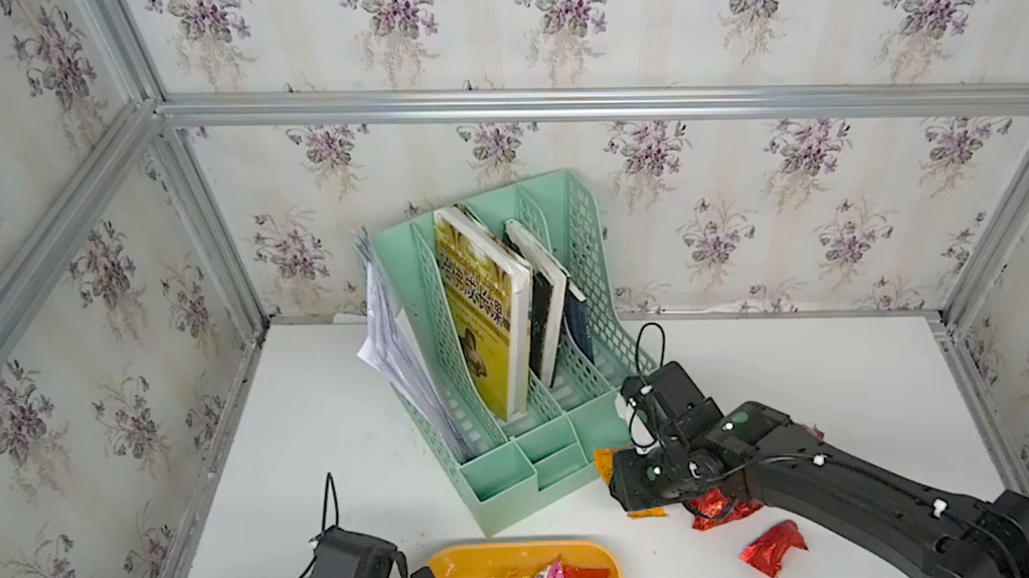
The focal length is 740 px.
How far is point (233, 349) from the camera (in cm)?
121.9
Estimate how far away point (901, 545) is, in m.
0.517
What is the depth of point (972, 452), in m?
1.092
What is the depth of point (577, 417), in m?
0.994
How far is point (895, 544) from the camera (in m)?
0.519
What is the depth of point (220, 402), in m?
1.171
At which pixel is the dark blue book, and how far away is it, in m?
(579, 327), 1.058 m
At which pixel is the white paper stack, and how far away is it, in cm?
(386, 345), 79.6 cm
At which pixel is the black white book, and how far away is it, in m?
(547, 278), 0.983 m
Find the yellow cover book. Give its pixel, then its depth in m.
(490, 287), 0.946 m
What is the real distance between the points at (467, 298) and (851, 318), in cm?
67.8
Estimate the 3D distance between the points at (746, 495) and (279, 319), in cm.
94.0
